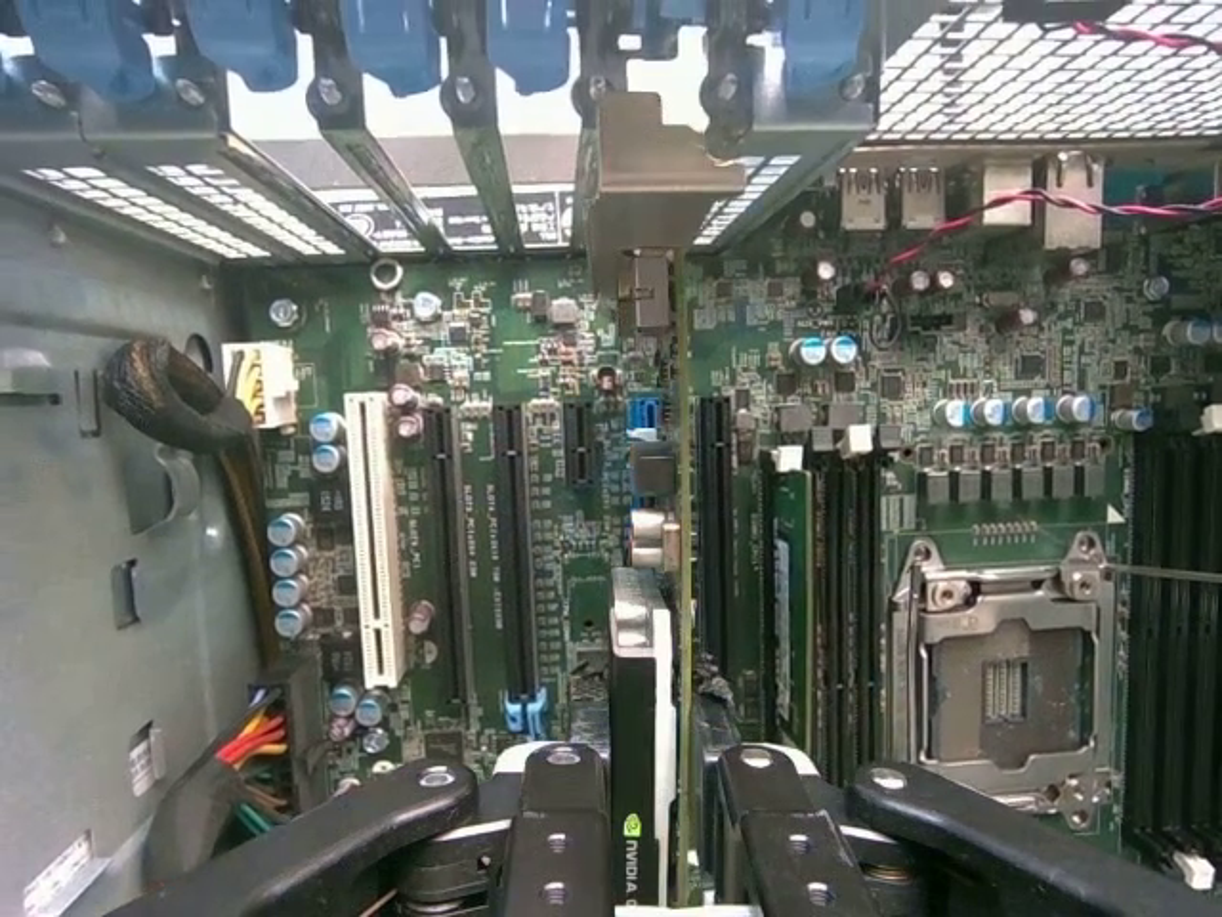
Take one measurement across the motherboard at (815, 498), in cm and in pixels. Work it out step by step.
Actual span ≈ 27.3 cm
Opposite edges: (265, 457), (1131, 523)
Span in the image = √((1131 − 265)² + (523 − 457)²) = 869 px
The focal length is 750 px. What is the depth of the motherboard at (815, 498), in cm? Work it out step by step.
Distance from the camera = focal length × actual span / span in the image = 750 × 27.3 / 869 = 23.6 cm
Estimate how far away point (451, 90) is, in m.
0.11
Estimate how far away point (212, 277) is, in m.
0.21
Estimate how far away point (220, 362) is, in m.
0.21
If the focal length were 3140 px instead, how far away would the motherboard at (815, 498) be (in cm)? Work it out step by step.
Distance from the camera = focal length × actual span / span in the image = 3140 × 27.3 / 869 = 98.6 cm
